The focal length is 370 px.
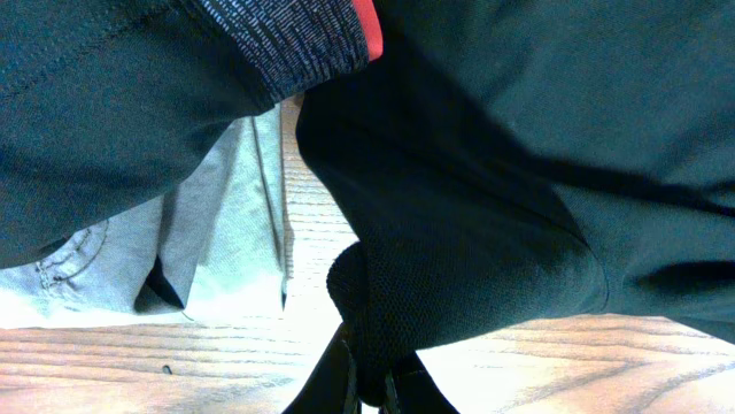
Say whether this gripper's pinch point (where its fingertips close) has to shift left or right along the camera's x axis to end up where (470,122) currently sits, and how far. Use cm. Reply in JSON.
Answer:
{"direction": "right", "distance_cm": 5.2}

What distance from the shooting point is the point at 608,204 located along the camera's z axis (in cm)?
19.8

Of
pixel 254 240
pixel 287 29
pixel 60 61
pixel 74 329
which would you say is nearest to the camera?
pixel 60 61

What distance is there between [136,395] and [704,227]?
0.332 meters

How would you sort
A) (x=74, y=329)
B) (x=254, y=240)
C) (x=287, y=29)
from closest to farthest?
1. (x=287, y=29)
2. (x=254, y=240)
3. (x=74, y=329)

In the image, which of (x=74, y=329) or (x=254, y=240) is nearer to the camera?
(x=254, y=240)

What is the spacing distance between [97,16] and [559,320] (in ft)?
0.830

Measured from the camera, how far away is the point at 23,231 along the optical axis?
0.099 m

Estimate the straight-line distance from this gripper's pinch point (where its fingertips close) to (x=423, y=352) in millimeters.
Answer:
142

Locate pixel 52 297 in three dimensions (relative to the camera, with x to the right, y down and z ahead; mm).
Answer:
(-126, 35, 146)

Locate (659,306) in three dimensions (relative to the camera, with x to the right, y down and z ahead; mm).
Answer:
(168, 57, 213)

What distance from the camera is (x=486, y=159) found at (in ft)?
0.624

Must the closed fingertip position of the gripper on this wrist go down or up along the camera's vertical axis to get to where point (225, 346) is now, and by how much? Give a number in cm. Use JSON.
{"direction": "down", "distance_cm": 4.5}

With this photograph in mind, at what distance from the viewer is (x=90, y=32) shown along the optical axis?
0.086m

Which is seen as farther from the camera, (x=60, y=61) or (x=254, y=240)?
(x=254, y=240)

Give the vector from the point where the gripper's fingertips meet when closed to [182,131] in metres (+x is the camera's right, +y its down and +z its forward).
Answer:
(-0.054, -0.056, 0.014)

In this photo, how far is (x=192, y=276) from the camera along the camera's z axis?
151 millimetres

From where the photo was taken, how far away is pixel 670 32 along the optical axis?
0.595ft

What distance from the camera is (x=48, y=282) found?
14.2 centimetres

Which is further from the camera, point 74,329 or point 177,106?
point 74,329

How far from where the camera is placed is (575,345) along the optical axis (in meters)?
0.231

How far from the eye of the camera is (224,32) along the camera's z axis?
0.099m

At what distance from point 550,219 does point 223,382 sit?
8.01 inches

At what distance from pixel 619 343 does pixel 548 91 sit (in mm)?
167

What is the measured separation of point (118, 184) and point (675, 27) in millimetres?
248

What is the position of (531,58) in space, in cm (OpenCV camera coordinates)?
(7.8, -7.2, 17.9)

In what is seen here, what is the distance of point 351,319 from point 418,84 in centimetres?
12.5
